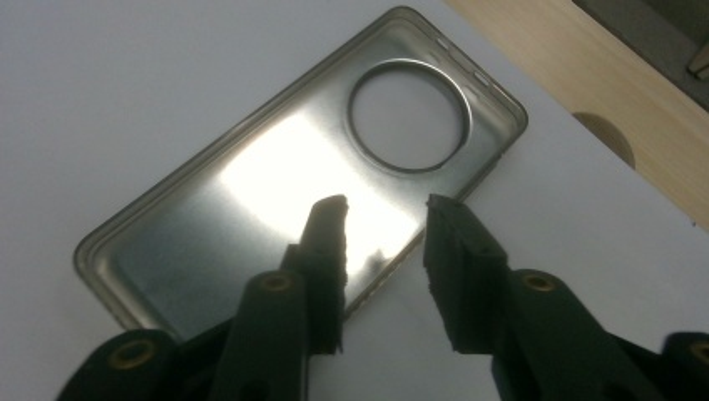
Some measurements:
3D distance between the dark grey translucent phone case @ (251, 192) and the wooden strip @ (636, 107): 229 millimeters
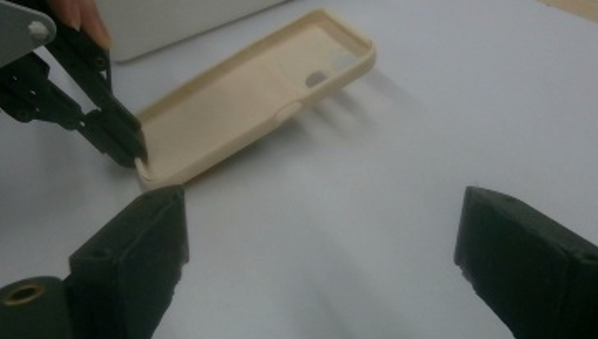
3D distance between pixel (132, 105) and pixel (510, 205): 280 millimeters
